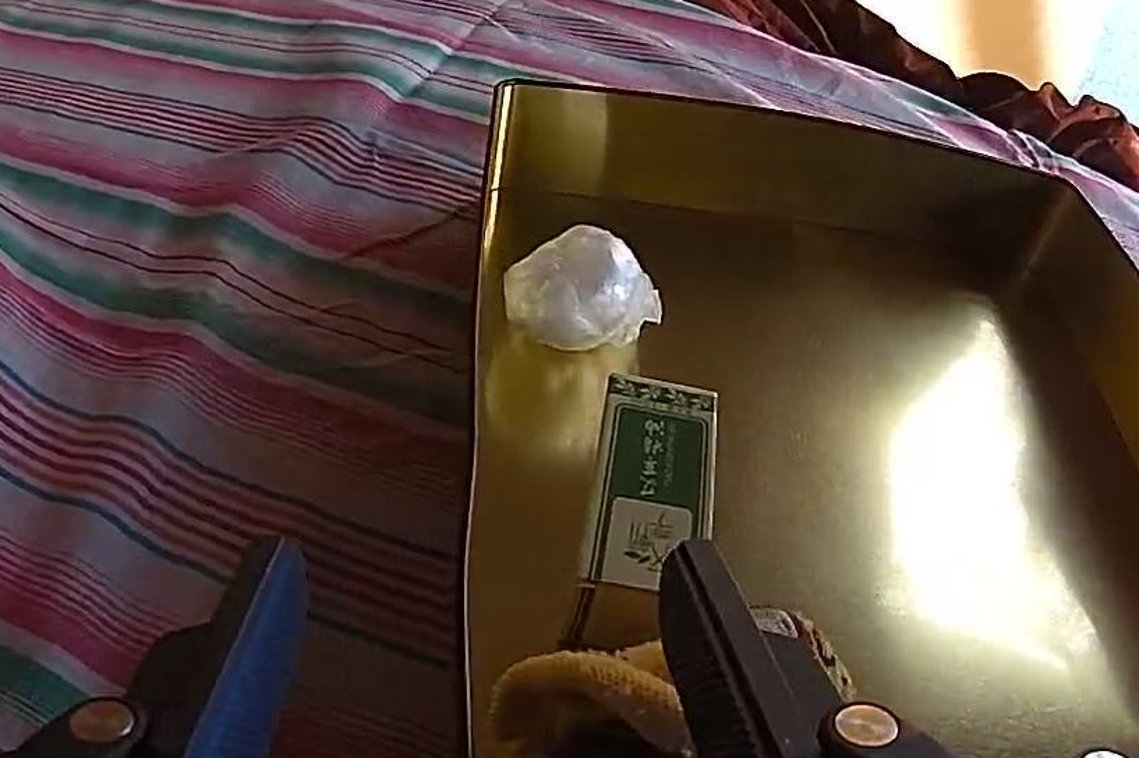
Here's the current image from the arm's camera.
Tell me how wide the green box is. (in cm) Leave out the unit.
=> 2.9
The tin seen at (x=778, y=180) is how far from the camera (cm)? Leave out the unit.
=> 34.4
